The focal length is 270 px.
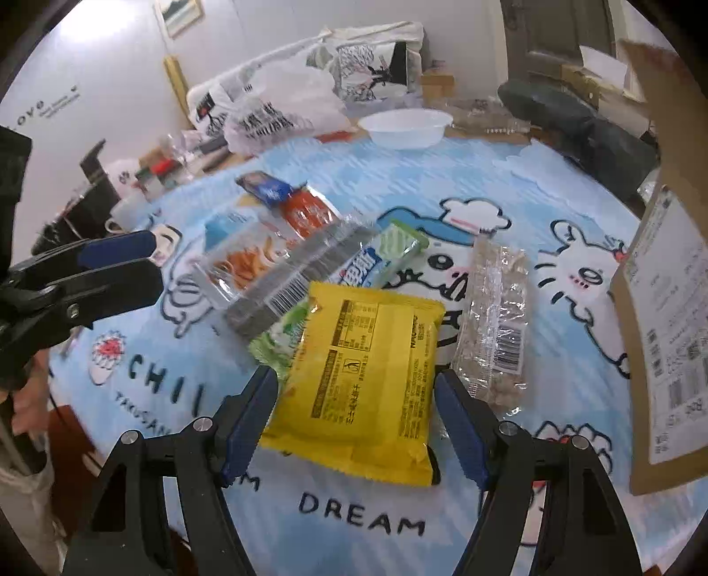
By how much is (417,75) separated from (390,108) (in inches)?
16.28

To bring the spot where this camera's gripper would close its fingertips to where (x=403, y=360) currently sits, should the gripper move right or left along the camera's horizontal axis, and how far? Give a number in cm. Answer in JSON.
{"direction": "right", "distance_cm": 2.2}

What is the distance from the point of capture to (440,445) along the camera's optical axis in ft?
0.369

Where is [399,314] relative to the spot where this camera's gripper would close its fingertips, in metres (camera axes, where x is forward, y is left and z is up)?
(0.007, -0.022, 0.030)

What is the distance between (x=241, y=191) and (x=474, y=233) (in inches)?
12.45

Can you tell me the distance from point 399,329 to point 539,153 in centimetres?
34.5

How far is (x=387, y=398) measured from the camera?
113 millimetres

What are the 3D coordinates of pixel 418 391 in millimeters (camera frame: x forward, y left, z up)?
(113, -29, -39)

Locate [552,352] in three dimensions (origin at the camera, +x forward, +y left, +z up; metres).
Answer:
(0.126, -0.116, -0.029)

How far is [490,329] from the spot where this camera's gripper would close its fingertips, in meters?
0.077

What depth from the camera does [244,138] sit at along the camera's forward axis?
403mm

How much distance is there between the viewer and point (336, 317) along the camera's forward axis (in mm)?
138

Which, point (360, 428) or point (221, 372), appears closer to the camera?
point (360, 428)

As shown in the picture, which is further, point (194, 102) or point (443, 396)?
point (194, 102)

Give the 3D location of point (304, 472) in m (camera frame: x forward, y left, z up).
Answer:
(0.114, 0.024, -0.084)

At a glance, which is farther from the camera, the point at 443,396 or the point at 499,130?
the point at 499,130

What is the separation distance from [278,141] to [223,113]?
1.606 metres

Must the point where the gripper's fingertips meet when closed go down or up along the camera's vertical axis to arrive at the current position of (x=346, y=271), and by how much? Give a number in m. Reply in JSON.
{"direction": "up", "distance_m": 0.056}

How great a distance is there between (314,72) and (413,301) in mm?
448

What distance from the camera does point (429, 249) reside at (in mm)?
197

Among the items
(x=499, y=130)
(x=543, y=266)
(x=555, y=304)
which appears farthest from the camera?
(x=499, y=130)

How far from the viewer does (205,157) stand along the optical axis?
23.29 inches

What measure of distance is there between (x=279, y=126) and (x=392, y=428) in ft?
1.496

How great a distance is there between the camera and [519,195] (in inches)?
8.84

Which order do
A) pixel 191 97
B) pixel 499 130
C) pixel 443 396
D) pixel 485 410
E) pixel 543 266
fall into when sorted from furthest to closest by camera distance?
1. pixel 191 97
2. pixel 499 130
3. pixel 543 266
4. pixel 443 396
5. pixel 485 410

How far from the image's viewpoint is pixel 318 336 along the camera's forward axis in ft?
0.432

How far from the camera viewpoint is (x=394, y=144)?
32.9 centimetres
